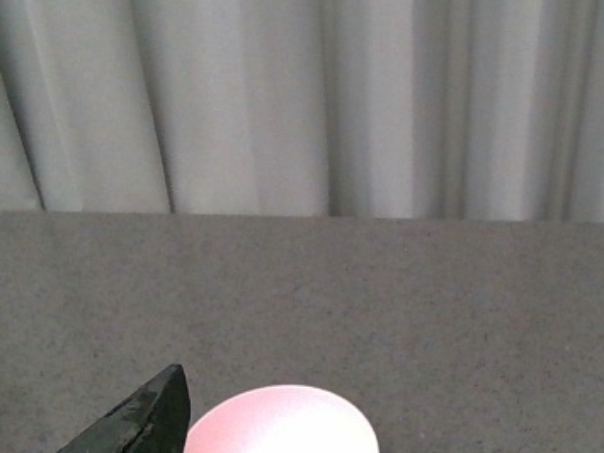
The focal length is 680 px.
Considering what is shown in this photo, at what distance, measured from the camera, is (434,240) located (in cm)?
68.6

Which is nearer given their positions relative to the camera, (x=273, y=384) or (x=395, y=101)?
(x=273, y=384)

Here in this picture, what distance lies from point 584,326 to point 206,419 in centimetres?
31.9

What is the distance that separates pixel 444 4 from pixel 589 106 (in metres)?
0.188

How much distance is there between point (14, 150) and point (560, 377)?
59.3cm

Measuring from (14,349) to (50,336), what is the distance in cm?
2.8

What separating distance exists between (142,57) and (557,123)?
1.396 ft

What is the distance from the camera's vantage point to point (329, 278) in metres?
0.640

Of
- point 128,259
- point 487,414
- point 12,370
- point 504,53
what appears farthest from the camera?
point 128,259

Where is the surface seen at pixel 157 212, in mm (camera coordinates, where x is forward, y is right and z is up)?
(775, -156, 16)

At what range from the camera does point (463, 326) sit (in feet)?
1.843

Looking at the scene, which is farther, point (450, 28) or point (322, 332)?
point (450, 28)

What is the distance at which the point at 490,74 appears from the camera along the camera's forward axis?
2.170ft

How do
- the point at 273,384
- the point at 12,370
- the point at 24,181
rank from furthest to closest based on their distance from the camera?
the point at 24,181 → the point at 12,370 → the point at 273,384

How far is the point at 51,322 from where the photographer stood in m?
0.615

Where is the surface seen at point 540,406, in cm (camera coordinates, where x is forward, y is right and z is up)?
(47.5, 17.3, -13.1)

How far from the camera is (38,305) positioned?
63.9cm

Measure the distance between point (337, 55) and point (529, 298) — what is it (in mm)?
301

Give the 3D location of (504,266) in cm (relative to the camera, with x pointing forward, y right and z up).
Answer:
(63.6, 19.6, -3.9)

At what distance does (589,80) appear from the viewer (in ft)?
2.174

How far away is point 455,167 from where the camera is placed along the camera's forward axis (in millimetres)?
728

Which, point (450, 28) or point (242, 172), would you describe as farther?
point (242, 172)

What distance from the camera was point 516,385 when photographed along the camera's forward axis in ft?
1.621
